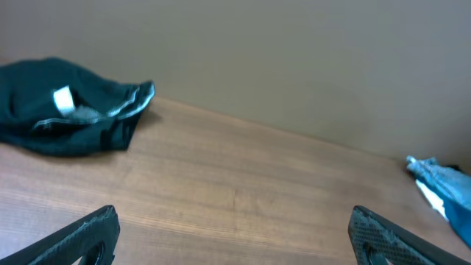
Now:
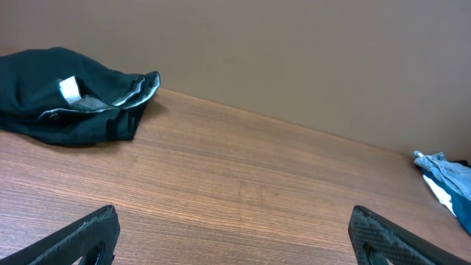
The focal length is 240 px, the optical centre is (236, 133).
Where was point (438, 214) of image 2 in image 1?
[431, 219]
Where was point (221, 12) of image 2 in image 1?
[215, 22]
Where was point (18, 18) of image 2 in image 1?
[12, 29]
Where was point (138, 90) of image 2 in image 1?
[133, 100]
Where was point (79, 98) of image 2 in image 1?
[73, 108]
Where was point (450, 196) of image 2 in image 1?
[442, 201]
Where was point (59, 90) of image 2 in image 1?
[53, 100]
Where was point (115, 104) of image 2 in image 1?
[109, 113]
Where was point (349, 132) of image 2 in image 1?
[342, 139]
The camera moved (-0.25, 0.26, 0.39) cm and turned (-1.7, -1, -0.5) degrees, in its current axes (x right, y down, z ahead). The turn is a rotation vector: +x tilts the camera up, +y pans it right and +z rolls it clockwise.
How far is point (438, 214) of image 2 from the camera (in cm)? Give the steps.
In image 1: (431, 219)
Lens distortion: small
With the camera's turn undone = (431, 219) rotated by (1.7, 1, 0.5) degrees = (435, 214)
Parallax in x = 435 - 438 = -3 px, too small to triangulate
Depth by eye ≈ 49.2 cm
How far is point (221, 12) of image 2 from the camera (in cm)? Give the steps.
In image 1: (215, 22)
Lens distortion: small
With the camera's turn undone = (215, 22) rotated by (1.7, 1, 0.5) degrees = (220, 13)
Parallax in x = 220 - 221 = -1 px, too small to triangulate
Depth by eye ≈ 51.0 cm
